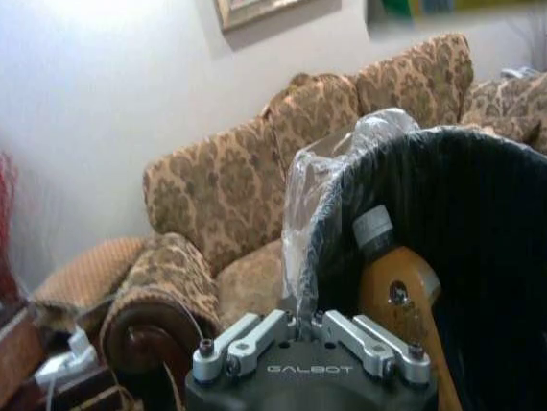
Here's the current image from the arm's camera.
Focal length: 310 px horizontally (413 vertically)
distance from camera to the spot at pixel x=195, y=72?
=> 1.91 meters
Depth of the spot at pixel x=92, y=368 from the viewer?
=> 1.22 meters
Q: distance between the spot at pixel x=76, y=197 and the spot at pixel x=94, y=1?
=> 0.84 meters
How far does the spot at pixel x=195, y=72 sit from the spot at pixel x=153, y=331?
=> 1.23 meters
